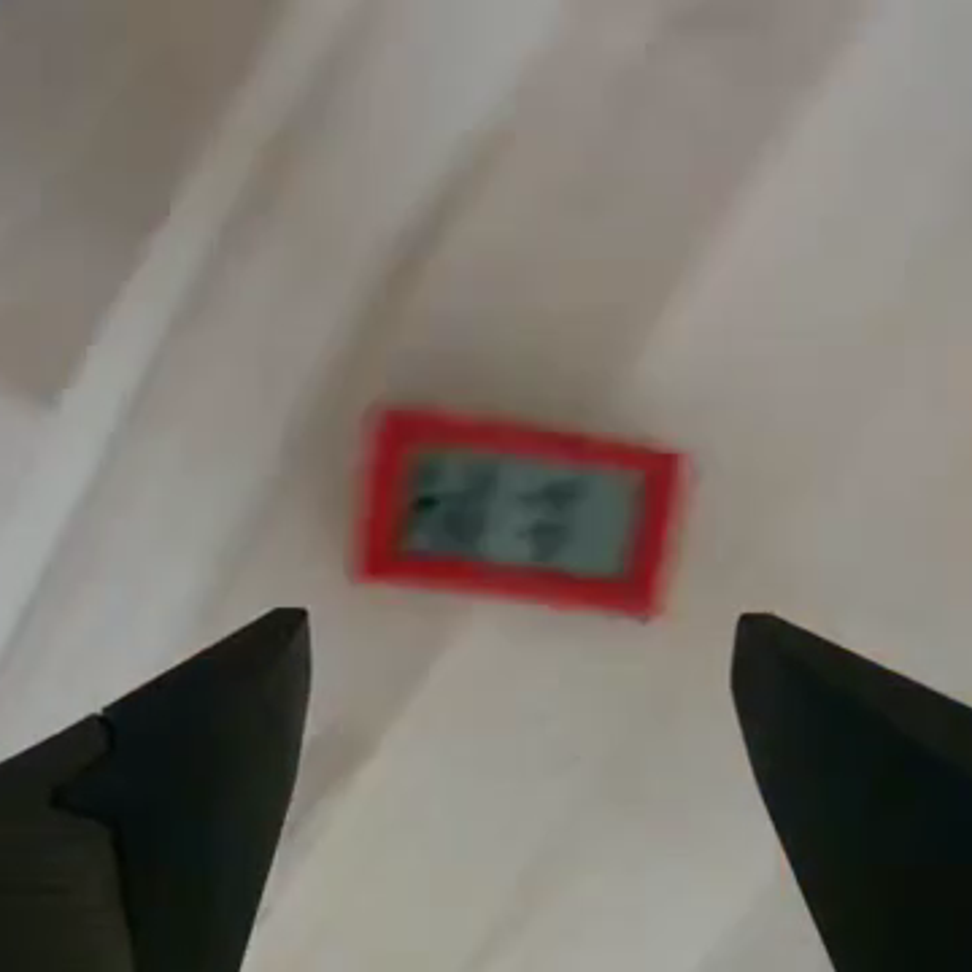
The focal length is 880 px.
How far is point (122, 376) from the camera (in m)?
0.175
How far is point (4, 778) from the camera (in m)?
0.063
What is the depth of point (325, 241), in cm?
17.3
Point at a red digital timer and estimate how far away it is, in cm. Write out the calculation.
Location: (517, 511)
Edges: (365, 491), (668, 531)
Size in pixels = √((668 - 365)² + (531 - 491)²) = 306 px
True size ≈ 6.0 cm
Depth = focal length · true size / size in pixels = 880 · 6.0 / 306 = 17.3 cm
